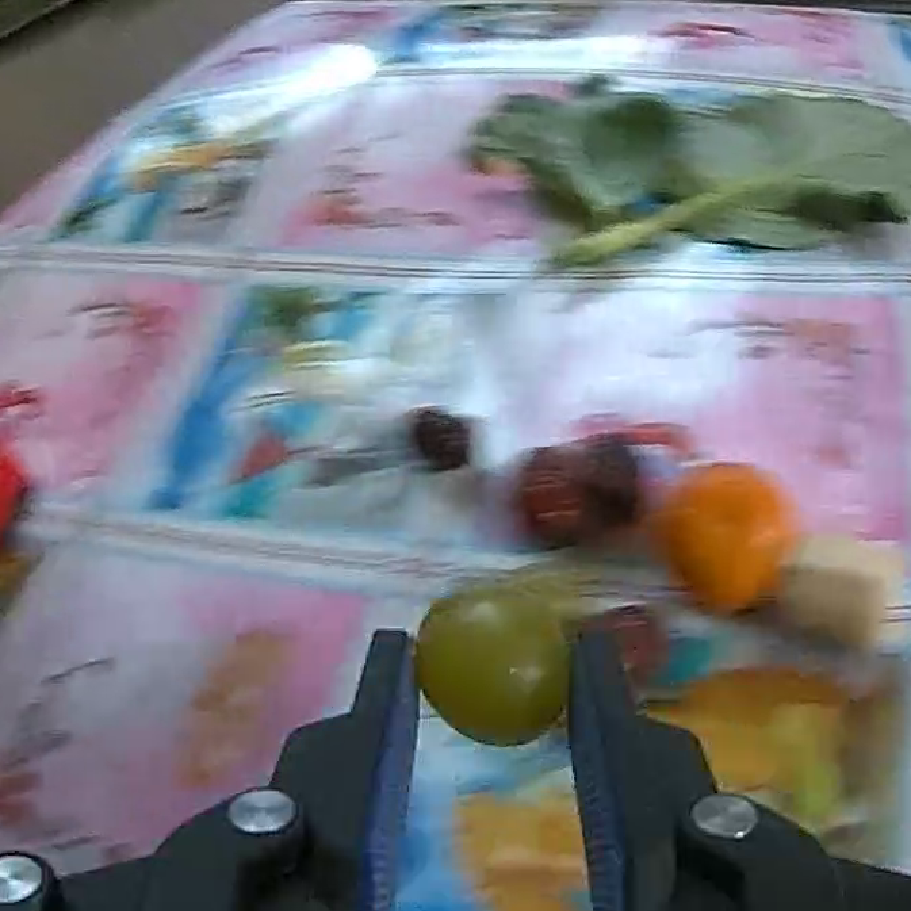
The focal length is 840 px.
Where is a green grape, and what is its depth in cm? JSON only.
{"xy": [489, 678], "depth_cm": 11.3}
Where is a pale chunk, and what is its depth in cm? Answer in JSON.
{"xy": [834, 588], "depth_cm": 17.9}
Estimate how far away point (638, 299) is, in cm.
30.6
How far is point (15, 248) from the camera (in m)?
0.420
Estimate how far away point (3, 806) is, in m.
0.215
